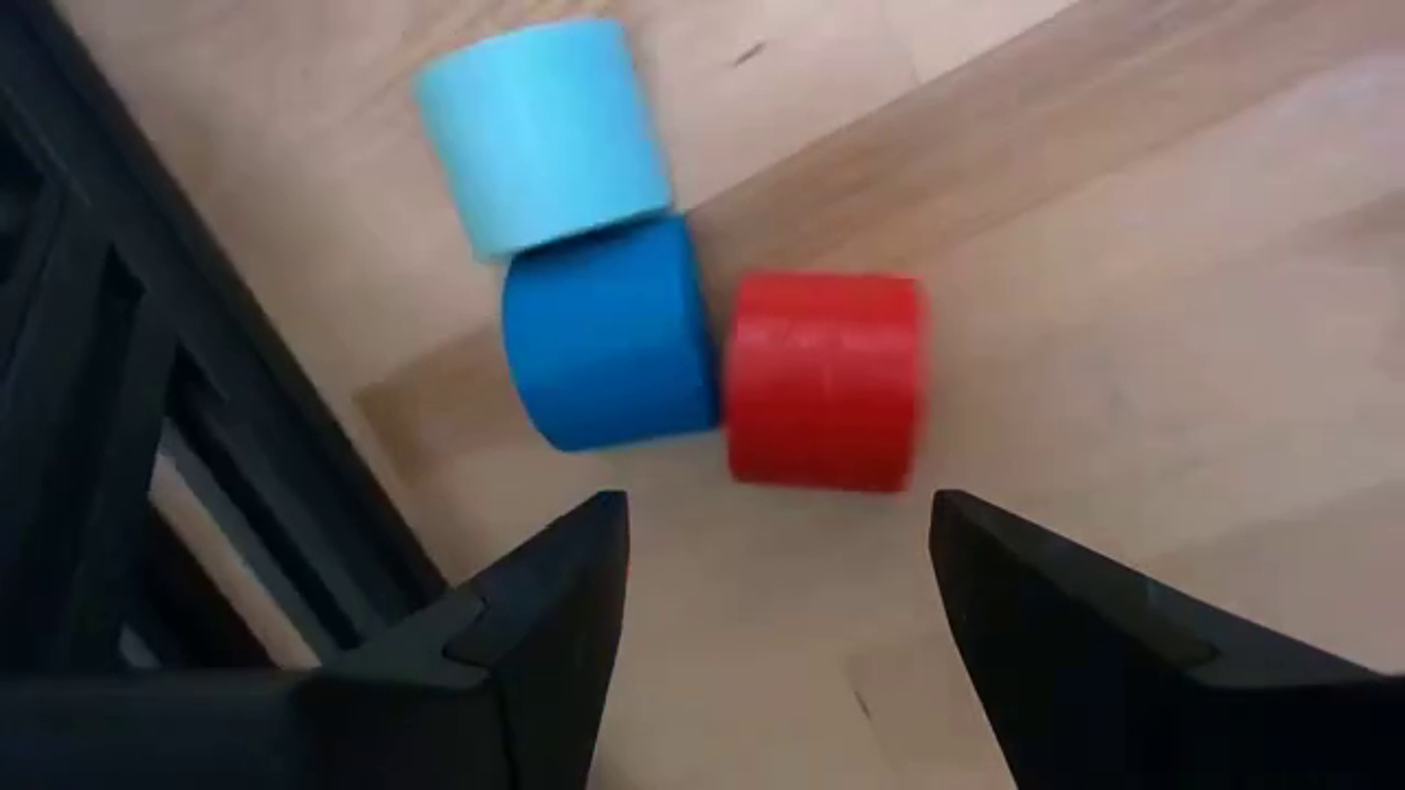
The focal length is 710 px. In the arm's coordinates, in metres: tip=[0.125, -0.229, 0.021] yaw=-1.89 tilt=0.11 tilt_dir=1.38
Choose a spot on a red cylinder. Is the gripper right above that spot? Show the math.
Red cylinder: pixel (826, 350)
Going straight down, the gripper lands at: (775, 495)
Error right in the picture: about 0.007 m
Error up in the picture: about 0.026 m
Picture right, in the arm's axes = (cos(yaw), sin(yaw)) = (cos(-1.89), sin(-1.89)) = (-0.314, -0.949)
Picture up, in the arm's axes = (-sin(yaw), cos(yaw)) = (0.949, -0.314)
Move = error right * picture right + error up * picture up = 0.007 * (-0.314, -0.949) + 0.026 * (0.949, -0.314) = (0.022, -0.015) m
Target = tip + move = (0.125, -0.229) + (0.022, -0.015) = (0.147, -0.244) m
Distance to move = sqrt(0.022^2 + (-0.015)^2) = 0.027 m
Lined up (within 0.02 m)? 0.027 >= 0.02, so no
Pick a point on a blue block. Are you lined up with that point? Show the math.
Blue block: pixel (611, 358)
Going straight down, the gripper lands at: (775, 495)
Error right in the picture: about -0.026 m
Error up in the picture: about 0.023 m
Picture right, in the arm's axes = (cos(yaw), sin(yaw)) = (cos(-1.89), sin(-1.89)) = (-0.314, -0.949)
Picture up, in the arm's axes = (-sin(yaw), cos(yaw)) = (0.949, -0.314)
Move = error right * picture right + error up * picture up = -0.026 * (-0.314, -0.949) + 0.023 * (0.949, -0.314) = (0.030, 0.017) m
Target = tip + move = (0.125, -0.229) + (0.030, 0.017) = (0.155, -0.212) m
Distance to move = sqrt(0.030^2 + 0.017^2) = 0.034 m
Lined up (within 0.02 m)? 0.034 >= 0.02, so no
